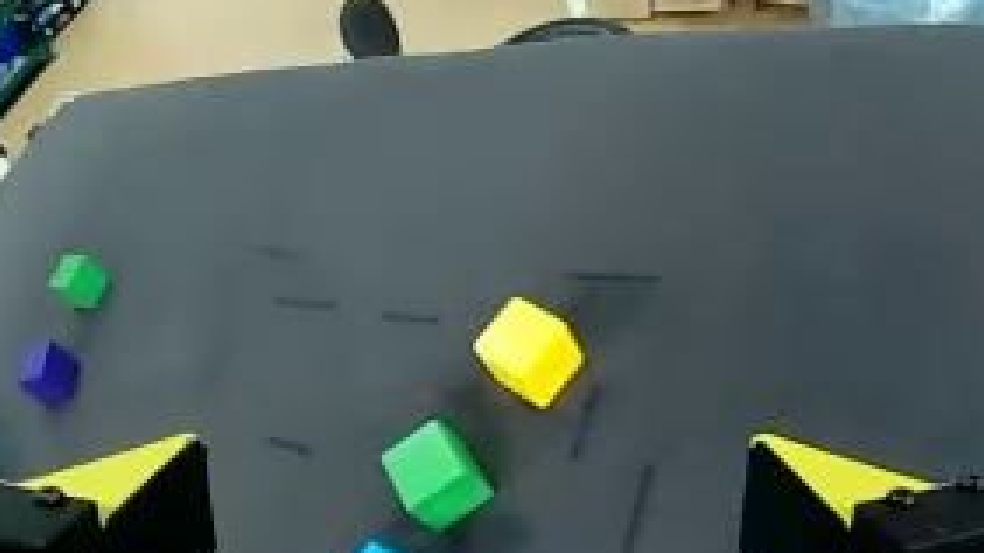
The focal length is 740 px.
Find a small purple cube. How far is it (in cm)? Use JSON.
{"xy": [47, 369], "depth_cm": 42.2}
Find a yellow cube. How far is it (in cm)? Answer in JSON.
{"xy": [530, 351], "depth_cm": 29.7}
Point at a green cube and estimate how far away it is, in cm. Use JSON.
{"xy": [435, 477], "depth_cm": 27.4}
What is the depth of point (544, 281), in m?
0.359
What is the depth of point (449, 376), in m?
0.342
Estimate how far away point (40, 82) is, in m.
3.378
